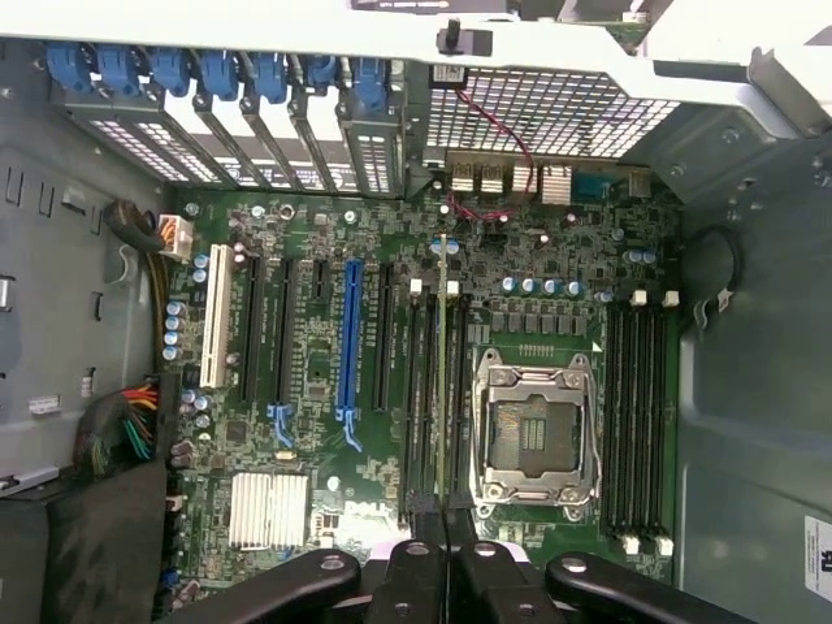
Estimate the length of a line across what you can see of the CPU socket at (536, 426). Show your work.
True span ≈ 8.2 cm
Edge pixels: (534, 503), (538, 367)
Span in pixels = √((538 - 534)² + (503 - 367)²) = 136 px
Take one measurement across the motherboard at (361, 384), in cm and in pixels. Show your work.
True span ≈ 30.4 cm
Edge pixels: (184, 389), (676, 376)
Span in pixels = √((676 - 184)² + (389 - 376)²) = 492 px
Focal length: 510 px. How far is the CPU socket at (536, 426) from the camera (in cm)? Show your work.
Depth = focal length · true span / span in pixels = 510 · 8.2 / 136 = 30.8 cm
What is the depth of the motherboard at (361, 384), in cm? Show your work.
Depth = focal length · true span / span in pixels = 510 · 30.4 / 492 = 31.5 cm
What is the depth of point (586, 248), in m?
0.325
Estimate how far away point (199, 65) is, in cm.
20.8
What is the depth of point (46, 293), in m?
0.222
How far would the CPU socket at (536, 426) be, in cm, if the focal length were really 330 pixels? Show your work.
Depth = focal length · true span / span in pixels = 330 · 8.2 / 136 = 19.9 cm
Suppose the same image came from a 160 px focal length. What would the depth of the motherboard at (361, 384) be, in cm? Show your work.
Depth = focal length · true span / span in pixels = 160 · 30.4 / 492 = 9.9 cm
